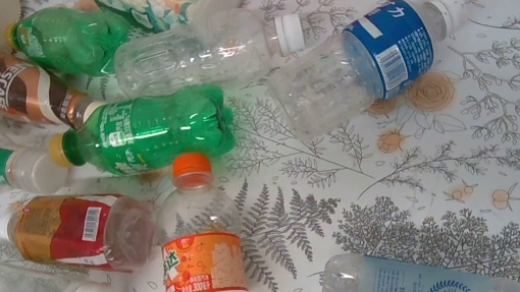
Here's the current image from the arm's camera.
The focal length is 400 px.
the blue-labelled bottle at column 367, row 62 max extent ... 6.3 in
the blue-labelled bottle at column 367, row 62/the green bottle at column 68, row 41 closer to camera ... the blue-labelled bottle
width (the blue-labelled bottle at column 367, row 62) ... 2.5 in
